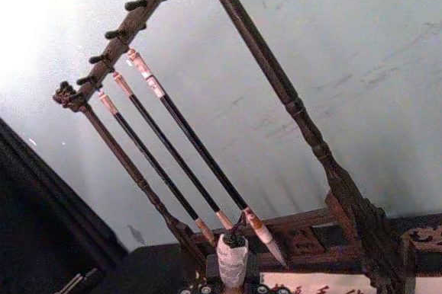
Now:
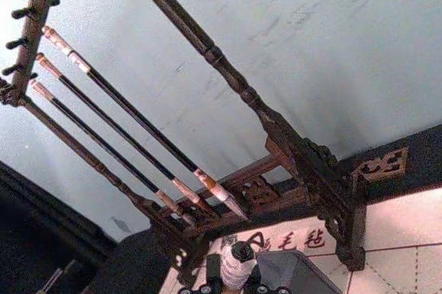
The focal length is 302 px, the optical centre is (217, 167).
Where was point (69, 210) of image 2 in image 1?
[88, 211]
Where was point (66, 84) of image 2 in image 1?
[135, 103]
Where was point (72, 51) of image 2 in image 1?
[151, 75]
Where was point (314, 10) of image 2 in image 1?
[391, 73]
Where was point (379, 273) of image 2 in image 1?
out of view
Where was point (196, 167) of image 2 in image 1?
[246, 206]
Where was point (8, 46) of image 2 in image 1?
[90, 61]
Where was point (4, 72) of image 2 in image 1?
[79, 82]
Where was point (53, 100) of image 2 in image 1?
[116, 114]
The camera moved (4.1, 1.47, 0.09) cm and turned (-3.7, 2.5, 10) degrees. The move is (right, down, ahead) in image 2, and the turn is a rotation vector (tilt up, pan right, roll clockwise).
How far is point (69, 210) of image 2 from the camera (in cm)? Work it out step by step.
Same point in image 1: (88, 211)
Lens distortion: small
Corrected for the turn = (88, 211) rotated by (3.7, -2.5, -10) degrees = (82, 215)
Disparity in x = 82 - 69 = 13 px
Pixels from centre = 82 - 217 = -135 px
Depth = (focal length * move right - pixels from centre * move ahead) / disparity = (302 * 4.1 - (-135) * 0.09) / 13 = (1238.2 - (-12.15)) / 13 = 1250.35 / 13 = 96.2 cm
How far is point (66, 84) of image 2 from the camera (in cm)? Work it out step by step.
Same point in image 1: (135, 103)
Lens distortion: small
Corrected for the turn = (135, 103) rotated by (3.7, -2.5, -10) degrees = (107, 98)
Disparity in x = 107 - 66 = 41 px
Pixels from centre = 107 - 217 = -110 px
Depth = (focal length * move right - pixels from centre * move ahead) / disparity = (302 * 4.1 - (-110) * 0.09) / 41 = (1238.2 - (-9.9)) / 41 = 1248.1 / 41 = 30.4 cm
